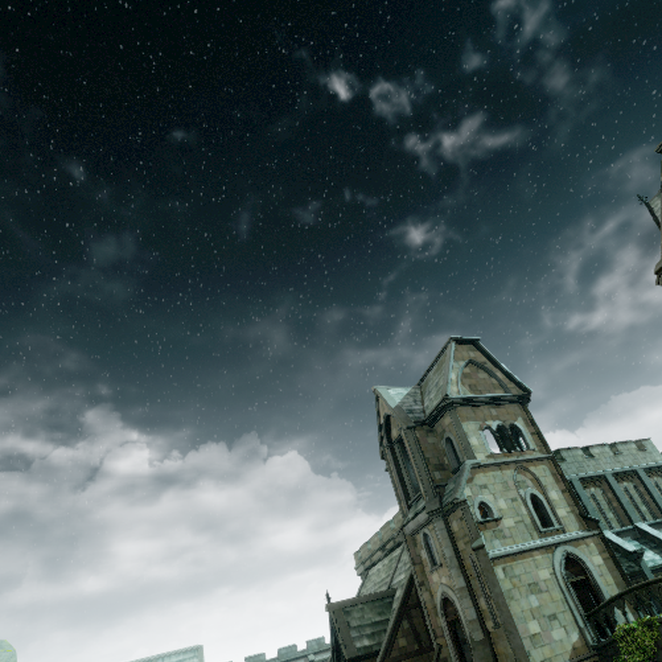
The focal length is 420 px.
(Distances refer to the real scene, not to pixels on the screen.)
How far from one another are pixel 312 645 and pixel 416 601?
3274 centimetres

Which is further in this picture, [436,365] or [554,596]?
[436,365]

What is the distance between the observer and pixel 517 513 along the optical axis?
20849 millimetres

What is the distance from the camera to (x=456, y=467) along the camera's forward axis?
23.8m

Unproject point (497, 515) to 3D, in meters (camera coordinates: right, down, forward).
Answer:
(8.56, 9.48, 20.43)

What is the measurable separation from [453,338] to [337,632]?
1979cm

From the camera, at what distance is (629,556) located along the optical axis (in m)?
22.2

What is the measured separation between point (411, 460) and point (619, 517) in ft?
46.7

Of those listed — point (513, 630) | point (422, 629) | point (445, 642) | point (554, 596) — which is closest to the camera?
point (513, 630)

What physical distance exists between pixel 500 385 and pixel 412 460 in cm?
771

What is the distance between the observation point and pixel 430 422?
25.9 m

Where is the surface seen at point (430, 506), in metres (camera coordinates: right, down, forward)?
(5.50, 9.65, 22.15)

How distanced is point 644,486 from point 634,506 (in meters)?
2.27

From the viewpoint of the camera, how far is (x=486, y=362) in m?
27.6

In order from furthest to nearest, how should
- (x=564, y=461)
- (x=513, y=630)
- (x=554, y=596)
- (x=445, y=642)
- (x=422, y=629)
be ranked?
(x=564, y=461), (x=422, y=629), (x=445, y=642), (x=554, y=596), (x=513, y=630)

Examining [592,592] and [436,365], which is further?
[436,365]

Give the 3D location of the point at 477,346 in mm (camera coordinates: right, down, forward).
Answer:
(10121, 1186, 28155)

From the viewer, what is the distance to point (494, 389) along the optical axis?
87.1 feet

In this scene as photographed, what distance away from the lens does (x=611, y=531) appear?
79.4 feet

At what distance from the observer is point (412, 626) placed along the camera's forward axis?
2494 centimetres

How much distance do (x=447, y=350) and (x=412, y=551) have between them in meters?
12.6

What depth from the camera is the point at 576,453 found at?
2771 cm

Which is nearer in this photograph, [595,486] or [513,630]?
[513,630]
